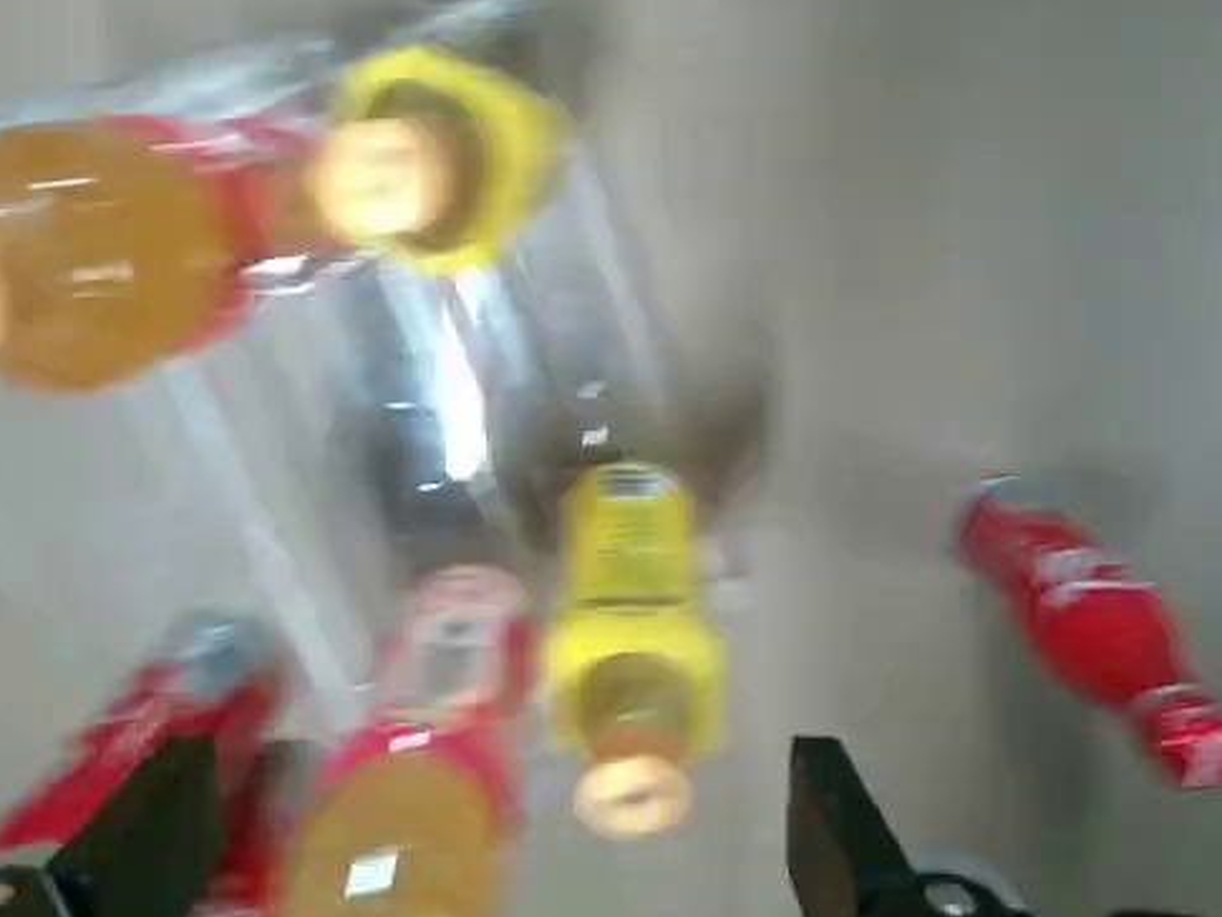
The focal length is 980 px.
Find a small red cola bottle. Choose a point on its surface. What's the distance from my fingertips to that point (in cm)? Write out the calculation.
Where the fingertips would meet: at (509, 751), depth ≈ 15.6 cm
Small red cola bottle: at (1097, 623), depth ≈ 37.0 cm
Forward = object depth - fingertip depth = 37.0 - 15.6 = 21.4 cm
Right of the fingertips ≈ 21.3 cm
Down from the fingertips ≈ 2.1 cm
Straight-line distance = sqrt(forward^2 + right^2 + down^2) = sqrt(21.4^2 + 21.3^2 + 2.1^2) = 30.3 cm
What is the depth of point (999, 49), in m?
0.422
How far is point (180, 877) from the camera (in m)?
0.129
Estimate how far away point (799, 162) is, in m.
0.444
